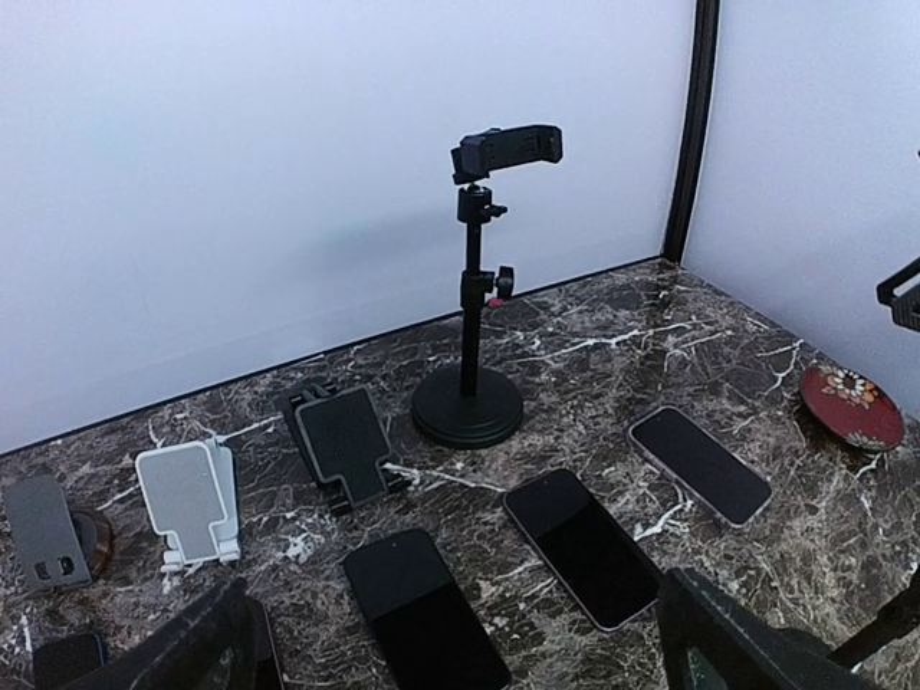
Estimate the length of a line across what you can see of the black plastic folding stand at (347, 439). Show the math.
Actual span: about 7.2 cm
Edges: (303, 458), (381, 426)
Apparent span = sqrt((381 - 303)^2 + (458 - 426)^2) = 84 px
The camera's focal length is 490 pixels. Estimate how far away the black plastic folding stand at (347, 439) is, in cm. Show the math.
Depth = focal length * actual span / apparent span = 490 * 7.2 / 84 = 42.0 cm
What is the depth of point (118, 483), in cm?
40.0
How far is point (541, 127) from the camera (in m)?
0.33
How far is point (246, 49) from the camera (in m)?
0.39
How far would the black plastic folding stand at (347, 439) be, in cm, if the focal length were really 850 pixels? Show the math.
Depth = focal length * actual span / apparent span = 850 * 7.2 / 84 = 72.9 cm
